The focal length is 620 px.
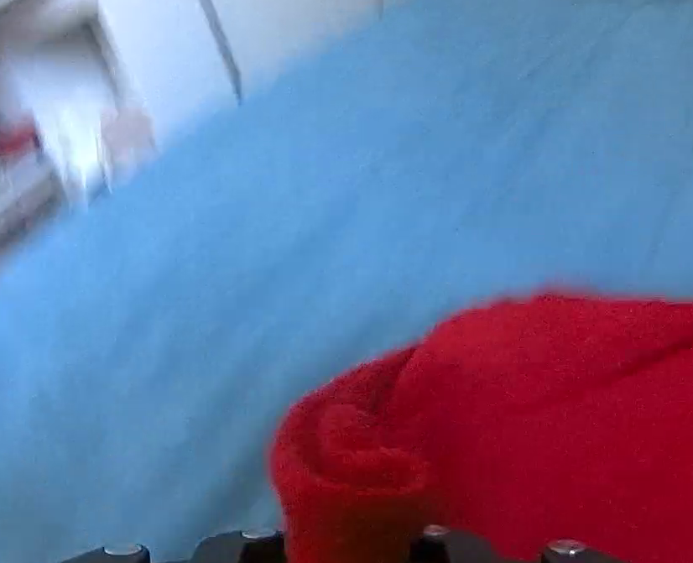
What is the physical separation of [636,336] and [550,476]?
0.081m

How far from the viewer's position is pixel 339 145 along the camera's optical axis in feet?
1.875

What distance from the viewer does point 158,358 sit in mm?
360

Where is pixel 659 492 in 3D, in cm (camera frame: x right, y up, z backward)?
(11.4, -7.2, -19.7)

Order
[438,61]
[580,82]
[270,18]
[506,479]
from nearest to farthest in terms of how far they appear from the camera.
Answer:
[506,479] < [580,82] < [438,61] < [270,18]

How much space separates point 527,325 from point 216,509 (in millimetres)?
159

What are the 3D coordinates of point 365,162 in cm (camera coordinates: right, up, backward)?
(1.6, 10.1, -52.5)

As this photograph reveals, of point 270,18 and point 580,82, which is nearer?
point 580,82

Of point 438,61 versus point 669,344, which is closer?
point 669,344

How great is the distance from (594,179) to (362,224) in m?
0.166

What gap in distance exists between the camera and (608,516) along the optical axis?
7.73 inches

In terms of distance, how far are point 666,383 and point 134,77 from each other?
1.065 metres

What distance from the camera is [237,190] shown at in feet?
1.775

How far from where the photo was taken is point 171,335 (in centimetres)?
37.6

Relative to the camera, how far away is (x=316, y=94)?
0.731 meters

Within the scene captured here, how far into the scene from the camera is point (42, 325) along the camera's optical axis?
0.431 meters

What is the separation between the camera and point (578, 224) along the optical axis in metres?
0.369

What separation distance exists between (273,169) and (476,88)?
0.236m

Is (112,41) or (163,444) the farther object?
(112,41)

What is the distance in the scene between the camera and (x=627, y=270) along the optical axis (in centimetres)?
32.0

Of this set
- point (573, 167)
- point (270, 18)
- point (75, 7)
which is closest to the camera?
point (573, 167)

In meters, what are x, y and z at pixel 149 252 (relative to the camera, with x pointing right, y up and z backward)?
(-0.155, 0.025, -0.481)

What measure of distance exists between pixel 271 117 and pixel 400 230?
1.124 ft
